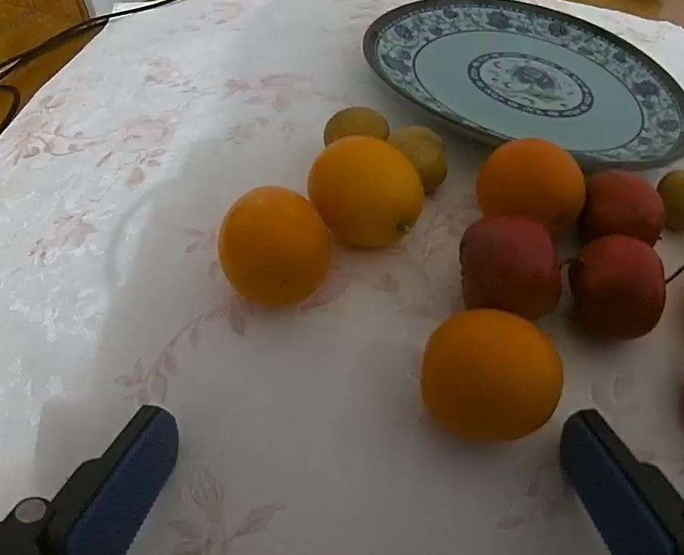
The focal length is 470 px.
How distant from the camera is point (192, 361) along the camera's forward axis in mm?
128

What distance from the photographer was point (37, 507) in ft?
0.21

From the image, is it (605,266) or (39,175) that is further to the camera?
(39,175)

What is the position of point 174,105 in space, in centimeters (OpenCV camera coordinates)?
(-8.6, -8.8, 21.5)

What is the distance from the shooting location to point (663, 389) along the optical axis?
11.3 cm

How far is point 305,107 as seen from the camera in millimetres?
204

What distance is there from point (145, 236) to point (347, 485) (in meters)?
0.11

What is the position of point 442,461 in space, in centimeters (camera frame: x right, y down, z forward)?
(2.5, 4.6, 10.8)

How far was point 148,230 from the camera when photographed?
0.530 feet

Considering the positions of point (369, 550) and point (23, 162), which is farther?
point (23, 162)

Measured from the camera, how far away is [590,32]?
0.23 m

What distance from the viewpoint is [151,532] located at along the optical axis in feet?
0.32

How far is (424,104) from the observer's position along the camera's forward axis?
0.17 meters

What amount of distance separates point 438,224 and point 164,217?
10.1 centimetres

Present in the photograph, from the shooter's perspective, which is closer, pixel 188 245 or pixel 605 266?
pixel 605 266

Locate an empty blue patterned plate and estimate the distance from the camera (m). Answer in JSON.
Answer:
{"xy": [531, 73], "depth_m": 0.216}

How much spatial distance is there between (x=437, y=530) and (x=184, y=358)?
8.4 cm

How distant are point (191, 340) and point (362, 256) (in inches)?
2.35
